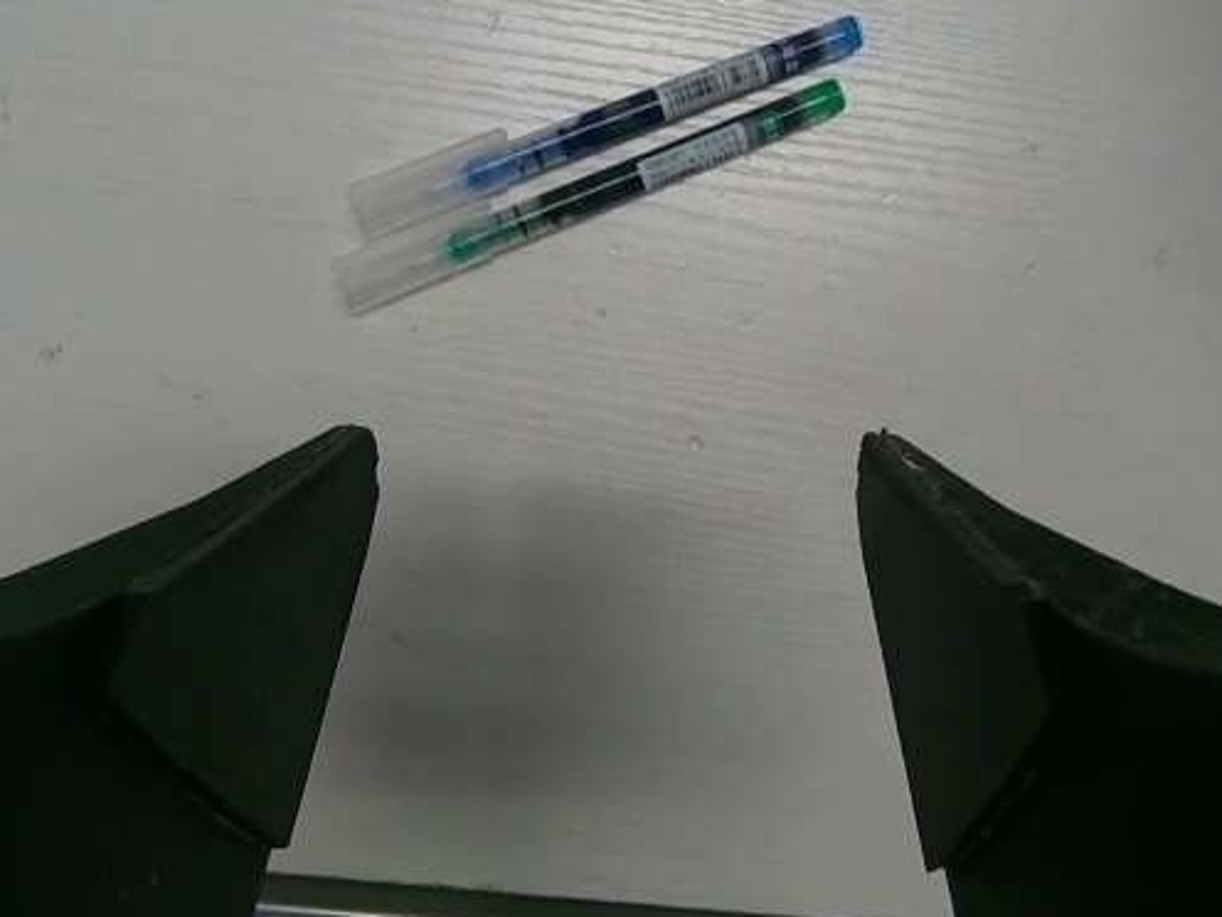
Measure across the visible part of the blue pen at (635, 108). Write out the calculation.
Real size ~ 14.1 cm
Edges: (355, 214), (857, 26)
Size in pixels = sqrt((857 - 355)**2 + (214 - 26)**2) = 536 px
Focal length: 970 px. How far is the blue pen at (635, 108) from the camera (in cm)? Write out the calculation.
Depth = focal length * real size / size in pixels = 970 * 14.1 / 536 = 25.5 cm
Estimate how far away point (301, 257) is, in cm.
25.3
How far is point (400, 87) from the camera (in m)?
0.252
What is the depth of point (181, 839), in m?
0.091
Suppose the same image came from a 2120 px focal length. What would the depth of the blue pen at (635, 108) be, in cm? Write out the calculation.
Depth = focal length * real size / size in pixels = 2120 * 14.1 / 536 = 55.8 cm
